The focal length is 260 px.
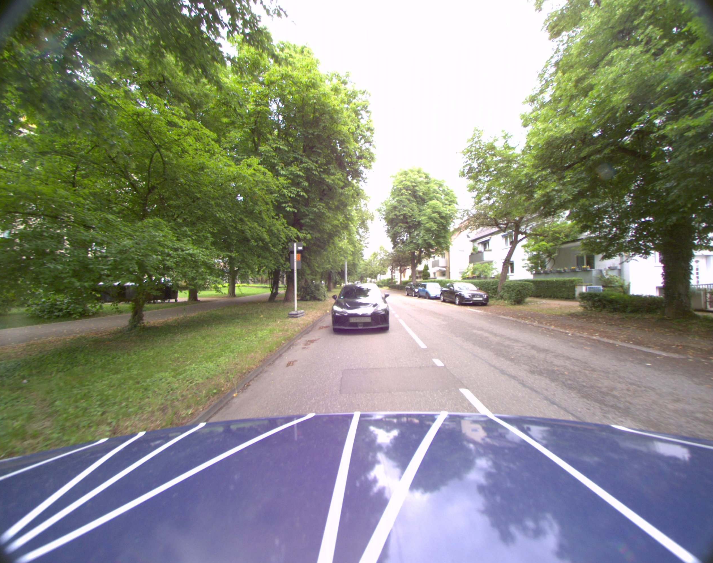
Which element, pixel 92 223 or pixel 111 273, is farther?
pixel 92 223

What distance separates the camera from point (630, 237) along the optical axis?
9.96 m

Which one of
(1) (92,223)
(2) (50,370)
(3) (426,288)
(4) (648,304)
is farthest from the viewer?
(3) (426,288)

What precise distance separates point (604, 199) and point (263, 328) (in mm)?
14127

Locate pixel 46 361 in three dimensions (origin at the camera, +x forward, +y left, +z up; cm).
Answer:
(503, 603, -156)

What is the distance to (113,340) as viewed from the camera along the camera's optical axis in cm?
684

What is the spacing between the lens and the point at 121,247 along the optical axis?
15.3 ft

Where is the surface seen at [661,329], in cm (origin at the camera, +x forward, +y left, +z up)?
(749, -892, -141)

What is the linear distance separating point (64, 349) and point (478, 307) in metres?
17.0

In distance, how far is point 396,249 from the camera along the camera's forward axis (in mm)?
40507

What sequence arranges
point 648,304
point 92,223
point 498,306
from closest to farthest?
1. point 92,223
2. point 648,304
3. point 498,306

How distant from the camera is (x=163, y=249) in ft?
16.3

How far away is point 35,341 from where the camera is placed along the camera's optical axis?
6.56 meters

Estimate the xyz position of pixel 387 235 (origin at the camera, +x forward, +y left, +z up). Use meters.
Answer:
(35.15, -4.26, 6.29)

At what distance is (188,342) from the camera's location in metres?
6.68

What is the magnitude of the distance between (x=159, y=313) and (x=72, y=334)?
199 inches

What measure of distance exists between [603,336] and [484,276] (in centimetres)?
2009

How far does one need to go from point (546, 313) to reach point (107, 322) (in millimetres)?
18539

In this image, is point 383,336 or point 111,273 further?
point 383,336

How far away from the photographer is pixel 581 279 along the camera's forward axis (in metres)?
16.4

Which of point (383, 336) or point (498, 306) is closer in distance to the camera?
point (383, 336)

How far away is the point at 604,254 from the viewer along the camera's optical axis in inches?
418

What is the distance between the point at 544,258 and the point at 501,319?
15.8 m
